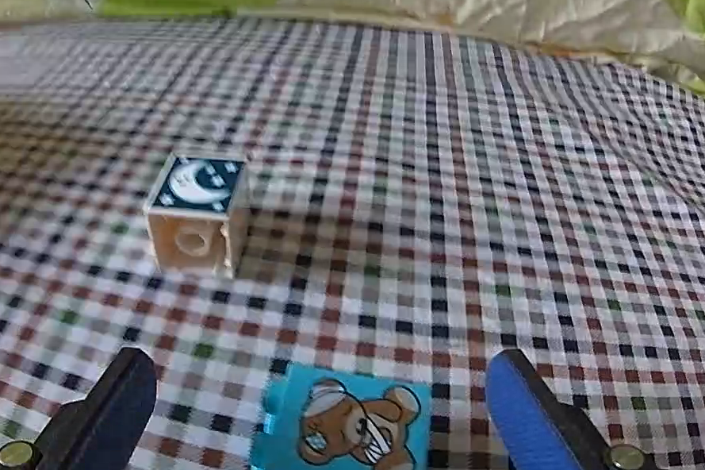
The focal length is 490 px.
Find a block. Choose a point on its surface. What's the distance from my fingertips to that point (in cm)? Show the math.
Where the fingertips would meet: at (323, 356), depth ≈ 12.9 cm
Block: at (196, 207), depth ≈ 16.6 cm
Forward = object depth − fingertip depth = 16.6 − 12.9 = 3.7 cm
Right of the fingertips ≈ -4.4 cm
Down from the fingertips ≈ -4.1 cm
Distance = √(forward² + right² + down²) = √(3.7² + (-4.4)² + (-4.1)²) = 7.1 cm
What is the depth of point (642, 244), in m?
0.211
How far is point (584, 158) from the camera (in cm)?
26.2
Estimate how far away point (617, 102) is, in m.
0.315
